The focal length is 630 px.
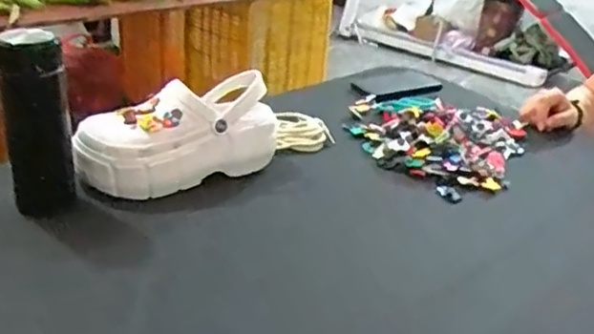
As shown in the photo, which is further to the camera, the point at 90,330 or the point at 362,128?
the point at 362,128

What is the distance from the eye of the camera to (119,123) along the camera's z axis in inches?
29.94

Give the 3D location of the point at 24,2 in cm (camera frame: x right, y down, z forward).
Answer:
(-110.9, -67.0, 257.8)

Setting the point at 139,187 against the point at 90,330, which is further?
the point at 90,330

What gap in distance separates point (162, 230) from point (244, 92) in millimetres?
204

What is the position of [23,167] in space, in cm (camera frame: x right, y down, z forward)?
(-39.1, 0.1, 90.6)

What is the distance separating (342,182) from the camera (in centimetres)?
84.2

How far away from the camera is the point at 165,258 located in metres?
0.779

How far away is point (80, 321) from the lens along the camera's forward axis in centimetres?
83.9

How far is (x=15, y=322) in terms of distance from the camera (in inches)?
32.62

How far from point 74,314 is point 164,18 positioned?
1.907m

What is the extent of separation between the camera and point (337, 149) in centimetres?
92.5

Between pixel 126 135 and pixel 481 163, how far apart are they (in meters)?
0.472

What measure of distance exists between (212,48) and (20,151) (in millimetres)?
1400

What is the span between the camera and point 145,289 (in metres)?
0.809

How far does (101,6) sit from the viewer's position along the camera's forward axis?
8.138 ft

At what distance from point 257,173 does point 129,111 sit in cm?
18.0

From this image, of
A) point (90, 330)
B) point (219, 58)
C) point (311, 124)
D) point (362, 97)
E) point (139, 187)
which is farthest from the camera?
point (219, 58)

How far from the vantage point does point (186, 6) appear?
2480mm

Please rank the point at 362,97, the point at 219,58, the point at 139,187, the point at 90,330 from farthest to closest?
the point at 219,58 > the point at 362,97 > the point at 90,330 > the point at 139,187

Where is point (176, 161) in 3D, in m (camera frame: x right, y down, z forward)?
(-0.142, -0.006, 0.745)

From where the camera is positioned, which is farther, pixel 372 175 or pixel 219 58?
pixel 219 58

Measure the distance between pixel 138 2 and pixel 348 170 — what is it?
6.007ft
